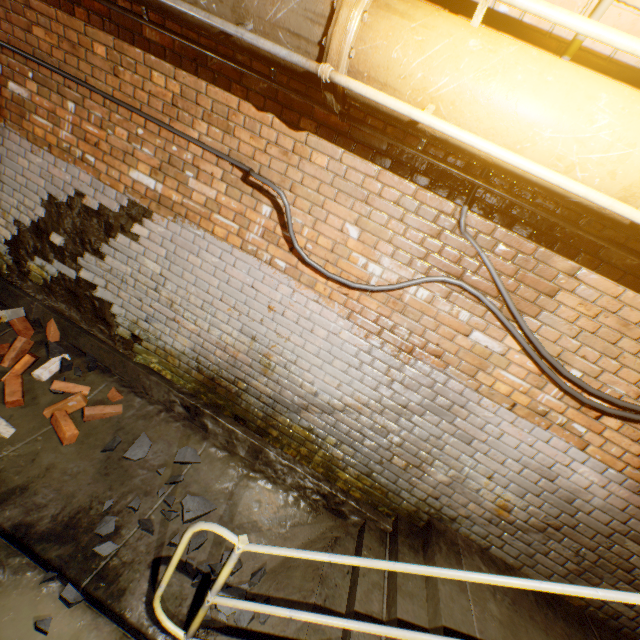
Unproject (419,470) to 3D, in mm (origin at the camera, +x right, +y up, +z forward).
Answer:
(930, -1407, 2992)

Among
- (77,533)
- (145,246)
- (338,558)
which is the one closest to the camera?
(338,558)

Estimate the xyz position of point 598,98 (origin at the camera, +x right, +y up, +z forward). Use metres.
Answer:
(1.12, 0.89, 1.29)

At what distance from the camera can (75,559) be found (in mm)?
2273

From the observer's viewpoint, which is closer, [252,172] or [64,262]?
[252,172]

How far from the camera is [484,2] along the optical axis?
1310mm

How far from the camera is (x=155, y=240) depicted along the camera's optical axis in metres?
3.17

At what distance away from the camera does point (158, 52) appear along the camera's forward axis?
102 inches

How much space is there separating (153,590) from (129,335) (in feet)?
7.55

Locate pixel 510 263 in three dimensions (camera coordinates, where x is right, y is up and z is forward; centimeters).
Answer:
(140, 41, 234)

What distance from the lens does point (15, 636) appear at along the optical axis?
76.2 inches

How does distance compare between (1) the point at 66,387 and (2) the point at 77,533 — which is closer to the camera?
(2) the point at 77,533

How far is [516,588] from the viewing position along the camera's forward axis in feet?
9.02

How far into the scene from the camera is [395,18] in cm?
140

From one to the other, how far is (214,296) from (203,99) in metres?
1.66

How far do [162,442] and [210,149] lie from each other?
277cm

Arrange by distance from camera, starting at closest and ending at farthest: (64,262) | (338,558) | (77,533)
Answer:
(338,558) → (77,533) → (64,262)

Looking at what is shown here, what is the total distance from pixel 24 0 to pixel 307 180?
9.87 feet

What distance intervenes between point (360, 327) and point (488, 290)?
1.05 metres

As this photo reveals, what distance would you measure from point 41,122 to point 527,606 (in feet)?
20.5

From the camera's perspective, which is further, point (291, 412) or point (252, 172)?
point (291, 412)

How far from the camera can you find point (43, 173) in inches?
131

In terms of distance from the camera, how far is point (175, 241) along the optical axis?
3.11 m
